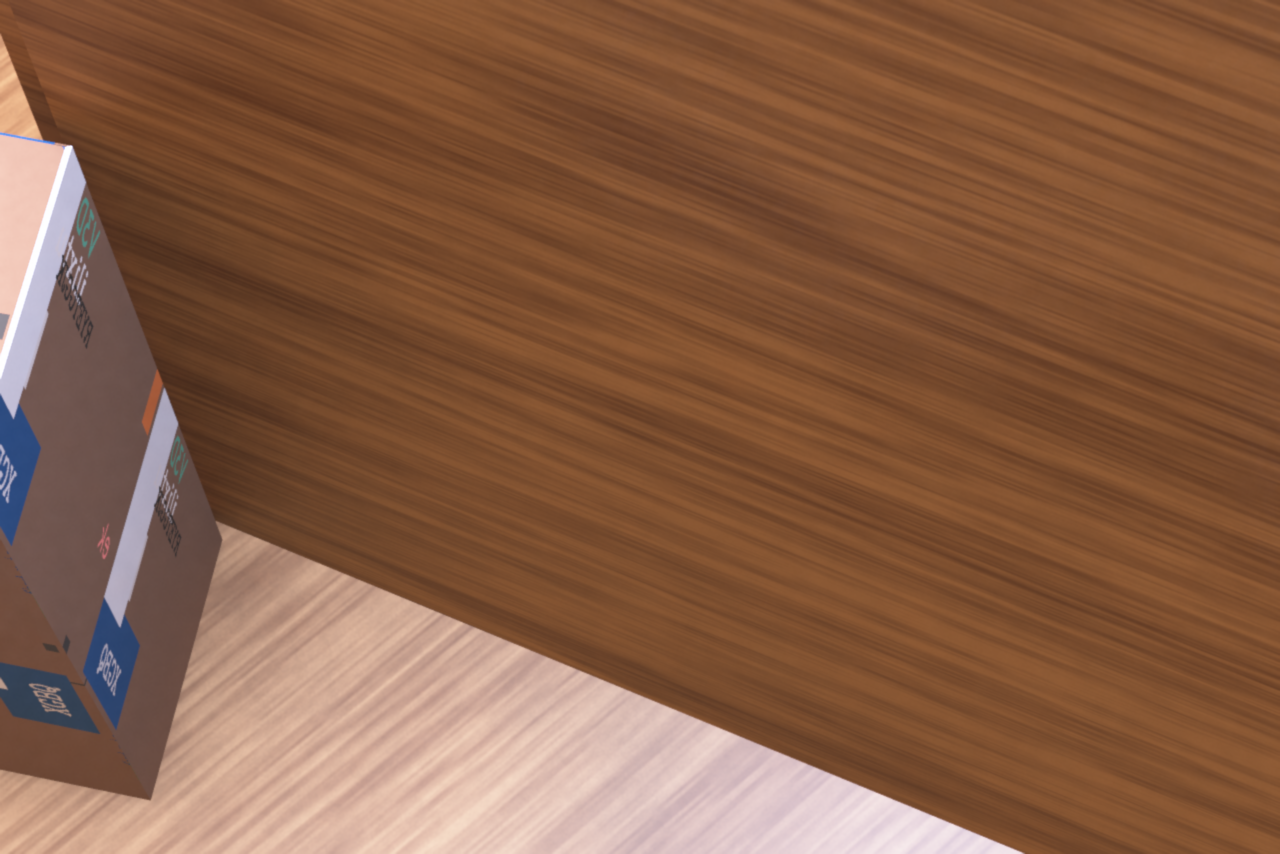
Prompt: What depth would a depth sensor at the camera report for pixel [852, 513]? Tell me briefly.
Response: The depth is 22.6 inches.

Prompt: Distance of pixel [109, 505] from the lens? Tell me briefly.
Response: 25.1 inches, roughly.

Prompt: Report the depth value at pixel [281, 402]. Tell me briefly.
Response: Close to 25.7 inches.

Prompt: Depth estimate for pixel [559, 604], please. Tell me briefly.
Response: Around 27.5 inches.

